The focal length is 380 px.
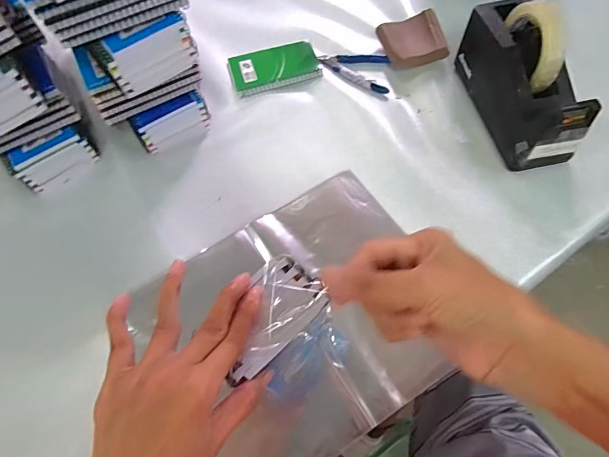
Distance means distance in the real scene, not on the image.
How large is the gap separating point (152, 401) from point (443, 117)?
48.6 centimetres

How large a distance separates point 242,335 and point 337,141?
0.34 metres

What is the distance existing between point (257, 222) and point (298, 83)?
23.8 cm

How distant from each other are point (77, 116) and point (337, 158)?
0.34 m

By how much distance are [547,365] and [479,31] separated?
44.3 cm

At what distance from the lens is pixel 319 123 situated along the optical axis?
0.53 metres

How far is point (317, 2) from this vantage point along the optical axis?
25.37 inches

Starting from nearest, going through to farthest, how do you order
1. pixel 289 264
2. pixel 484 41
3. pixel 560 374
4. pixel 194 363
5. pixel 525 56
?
pixel 560 374 < pixel 194 363 < pixel 289 264 < pixel 525 56 < pixel 484 41

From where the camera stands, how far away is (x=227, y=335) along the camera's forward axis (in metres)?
0.26

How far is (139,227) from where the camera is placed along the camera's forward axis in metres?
0.48

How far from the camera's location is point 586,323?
163.3 cm

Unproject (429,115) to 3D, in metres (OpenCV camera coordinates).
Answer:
(0.171, -0.155, 0.523)

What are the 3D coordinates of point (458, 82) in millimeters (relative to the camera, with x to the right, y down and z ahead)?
(220, -209, 547)

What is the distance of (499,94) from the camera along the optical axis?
47.1 cm

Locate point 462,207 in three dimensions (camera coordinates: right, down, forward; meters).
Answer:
(0.189, -0.025, 0.456)

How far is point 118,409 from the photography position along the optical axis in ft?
0.71

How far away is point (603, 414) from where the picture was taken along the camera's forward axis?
0.679 feet

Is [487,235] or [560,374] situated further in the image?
[487,235]

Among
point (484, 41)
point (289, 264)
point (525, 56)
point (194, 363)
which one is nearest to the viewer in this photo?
point (194, 363)

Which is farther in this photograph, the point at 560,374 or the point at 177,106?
the point at 177,106

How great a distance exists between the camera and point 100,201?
1.650 ft

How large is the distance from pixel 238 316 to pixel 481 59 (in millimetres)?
451

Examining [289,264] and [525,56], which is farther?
[525,56]
